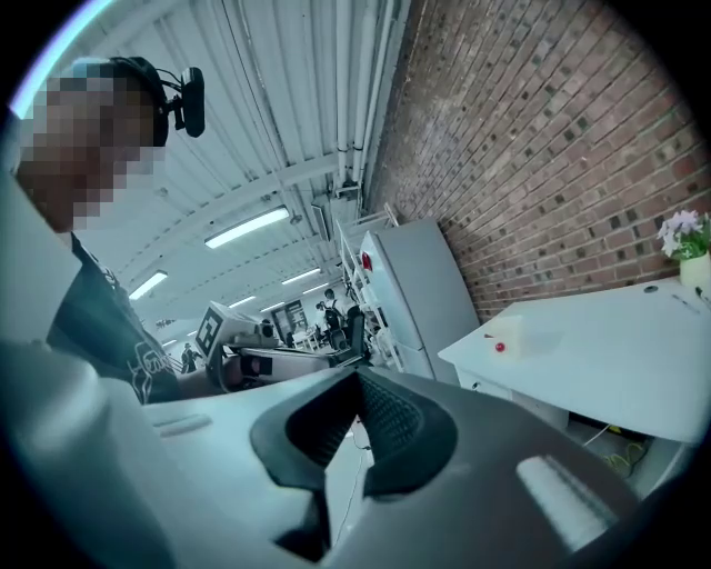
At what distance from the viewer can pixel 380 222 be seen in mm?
1867

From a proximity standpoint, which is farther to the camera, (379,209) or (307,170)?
(379,209)

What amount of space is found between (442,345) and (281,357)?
1.119m

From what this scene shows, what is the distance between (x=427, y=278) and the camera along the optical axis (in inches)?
41.98

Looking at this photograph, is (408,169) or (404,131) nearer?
(404,131)

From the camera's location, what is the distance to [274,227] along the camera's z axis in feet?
9.102

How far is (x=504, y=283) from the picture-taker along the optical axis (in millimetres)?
814

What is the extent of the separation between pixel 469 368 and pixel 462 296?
0.719 metres

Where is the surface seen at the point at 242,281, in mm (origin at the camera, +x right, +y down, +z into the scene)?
(-2915, -65, 3857)

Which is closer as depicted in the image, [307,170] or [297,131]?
[297,131]

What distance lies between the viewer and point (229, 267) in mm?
3259

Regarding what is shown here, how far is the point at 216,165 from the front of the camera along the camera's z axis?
121.9cm

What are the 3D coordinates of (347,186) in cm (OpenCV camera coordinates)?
(-11.3, -128.3, 201.1)

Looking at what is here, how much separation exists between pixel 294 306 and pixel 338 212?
2.786m

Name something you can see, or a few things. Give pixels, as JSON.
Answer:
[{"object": "desk", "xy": [600, 346]}]

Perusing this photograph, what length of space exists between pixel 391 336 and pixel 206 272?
395.0 cm

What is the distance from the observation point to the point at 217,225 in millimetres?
2002

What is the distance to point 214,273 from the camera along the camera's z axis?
10.440 ft
